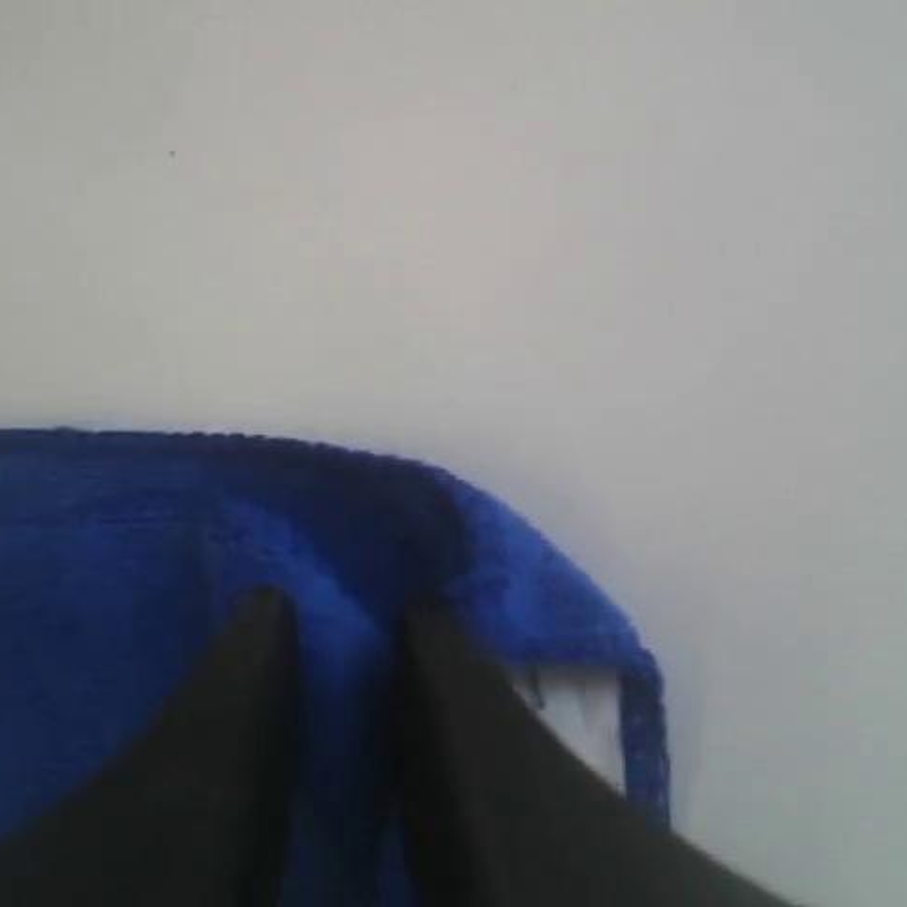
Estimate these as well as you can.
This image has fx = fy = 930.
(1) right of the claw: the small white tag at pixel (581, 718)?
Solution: Yes
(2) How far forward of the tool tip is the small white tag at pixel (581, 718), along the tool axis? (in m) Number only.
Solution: 0.008
